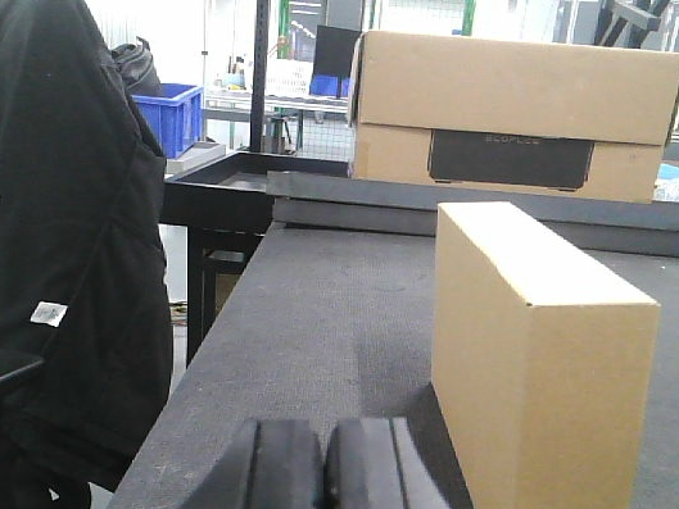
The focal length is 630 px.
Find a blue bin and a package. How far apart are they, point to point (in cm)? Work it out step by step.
Blue bin: at (171, 114), depth ≈ 173.3 cm
Package: at (546, 118), depth ≈ 97.5 cm
Offset in the image plane ≈ 78.0 cm
Depth offset = 173.3 − 97.5 = 75.8 cm
Straight-line distance = √(offset in the image plane² + depth offset²) = √(78.0² + 75.8²) = 108.8 cm
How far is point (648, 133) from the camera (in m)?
0.983
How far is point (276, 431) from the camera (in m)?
0.098
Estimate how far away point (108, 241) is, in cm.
88.2
